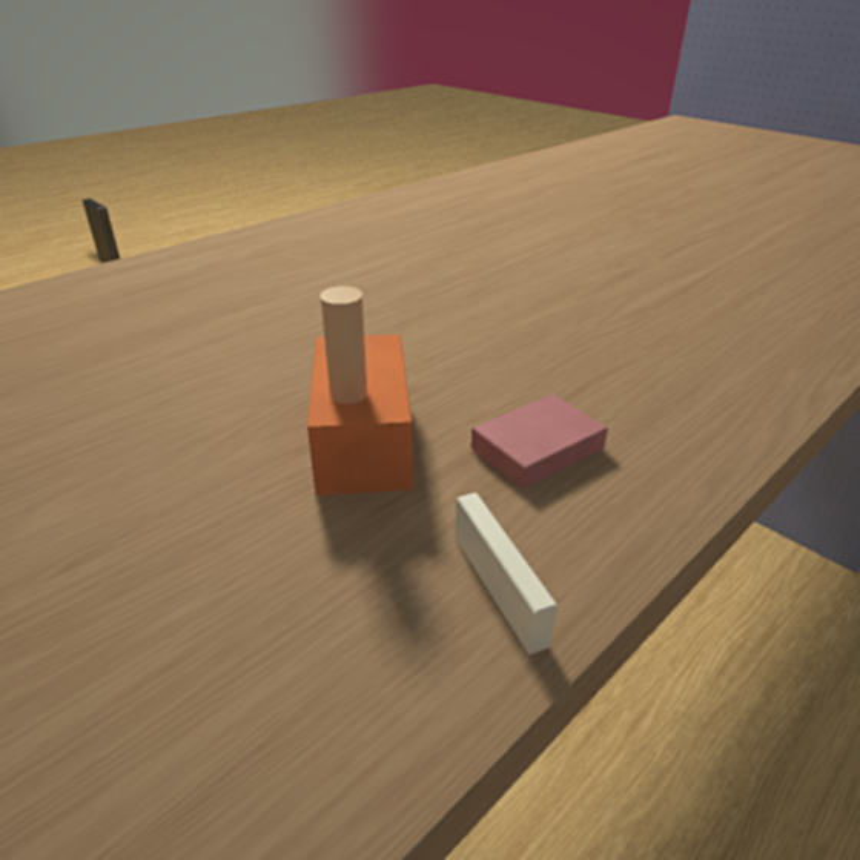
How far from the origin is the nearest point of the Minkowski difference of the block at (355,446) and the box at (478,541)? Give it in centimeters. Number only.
4.1
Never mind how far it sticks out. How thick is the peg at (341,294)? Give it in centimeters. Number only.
2.0
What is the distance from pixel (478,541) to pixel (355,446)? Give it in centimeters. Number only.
8.0
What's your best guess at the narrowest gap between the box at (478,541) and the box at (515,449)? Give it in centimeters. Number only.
4.2
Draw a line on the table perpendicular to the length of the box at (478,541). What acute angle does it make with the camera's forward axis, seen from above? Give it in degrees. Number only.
67
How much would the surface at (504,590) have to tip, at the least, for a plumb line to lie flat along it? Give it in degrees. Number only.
0
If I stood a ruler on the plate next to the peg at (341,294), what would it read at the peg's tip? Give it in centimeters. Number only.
5.5
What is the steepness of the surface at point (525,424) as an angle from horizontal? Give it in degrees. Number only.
0
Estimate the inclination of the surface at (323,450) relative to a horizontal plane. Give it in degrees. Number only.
90
